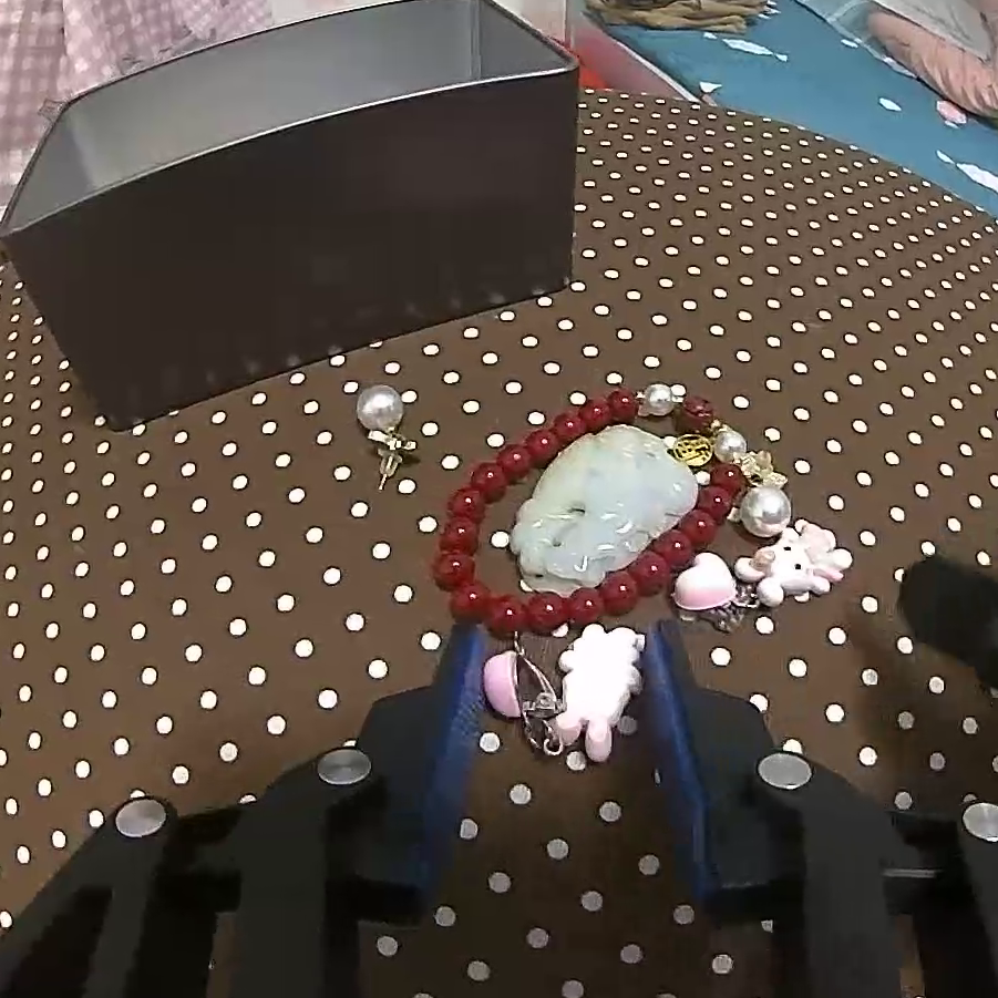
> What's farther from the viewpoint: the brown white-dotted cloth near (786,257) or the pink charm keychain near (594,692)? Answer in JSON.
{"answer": "brown white-dotted cloth"}
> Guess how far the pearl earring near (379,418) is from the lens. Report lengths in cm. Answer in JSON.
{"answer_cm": 15.6}
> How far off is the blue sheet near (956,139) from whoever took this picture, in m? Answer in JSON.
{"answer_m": 0.957}
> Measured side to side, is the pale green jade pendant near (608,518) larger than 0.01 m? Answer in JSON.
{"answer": true}
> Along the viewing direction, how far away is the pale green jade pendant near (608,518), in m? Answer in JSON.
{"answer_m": 0.141}
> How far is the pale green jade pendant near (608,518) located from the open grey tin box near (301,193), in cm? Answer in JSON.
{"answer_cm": 9.9}
